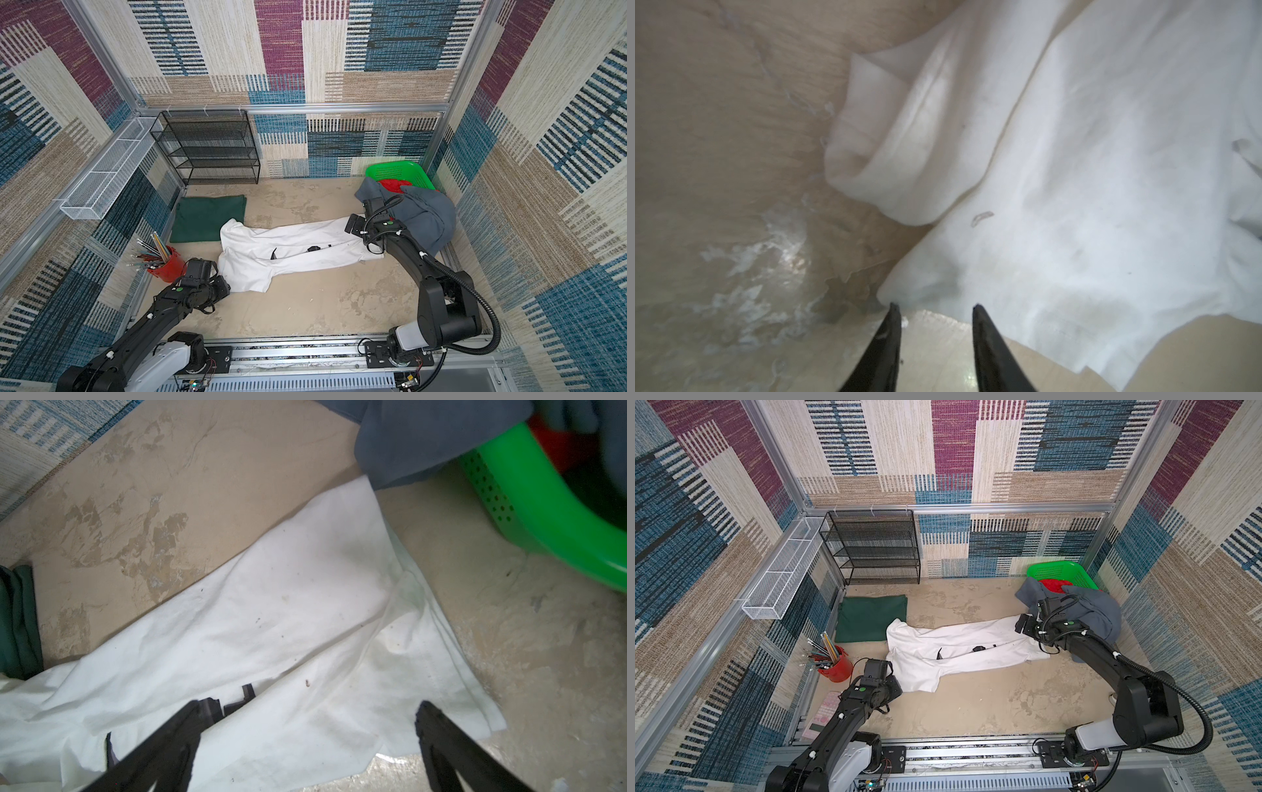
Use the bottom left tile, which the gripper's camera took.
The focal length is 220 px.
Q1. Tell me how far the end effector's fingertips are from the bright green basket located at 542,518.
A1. About 12.1 cm.

